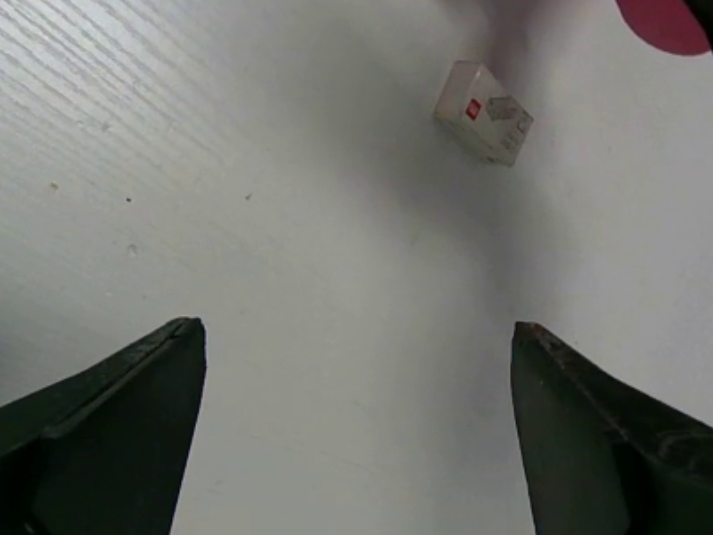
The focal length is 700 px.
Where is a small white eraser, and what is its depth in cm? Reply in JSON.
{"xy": [477, 109], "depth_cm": 33.2}
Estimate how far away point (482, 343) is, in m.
0.403
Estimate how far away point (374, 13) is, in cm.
29.6
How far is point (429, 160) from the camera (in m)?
0.339
